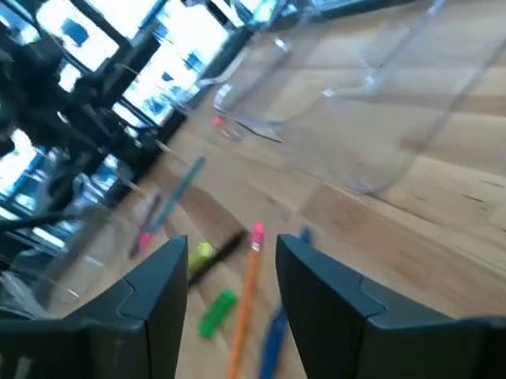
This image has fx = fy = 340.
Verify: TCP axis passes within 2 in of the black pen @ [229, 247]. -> no
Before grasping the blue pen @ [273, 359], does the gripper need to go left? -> no
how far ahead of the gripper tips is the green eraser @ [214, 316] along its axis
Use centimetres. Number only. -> 16.7
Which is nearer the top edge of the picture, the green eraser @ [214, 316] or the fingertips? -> the fingertips
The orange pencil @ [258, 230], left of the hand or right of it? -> right
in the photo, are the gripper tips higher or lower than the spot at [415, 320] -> higher
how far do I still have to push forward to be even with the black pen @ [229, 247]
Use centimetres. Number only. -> 23.1
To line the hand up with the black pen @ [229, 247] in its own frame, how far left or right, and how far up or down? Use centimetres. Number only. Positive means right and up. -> 1.7, -13.4
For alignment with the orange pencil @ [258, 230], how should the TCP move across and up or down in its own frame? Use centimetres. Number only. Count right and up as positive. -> 4.6, -10.7
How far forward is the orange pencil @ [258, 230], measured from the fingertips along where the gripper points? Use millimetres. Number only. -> 221
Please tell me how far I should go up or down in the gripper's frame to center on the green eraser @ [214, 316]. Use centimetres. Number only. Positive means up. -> -17.3
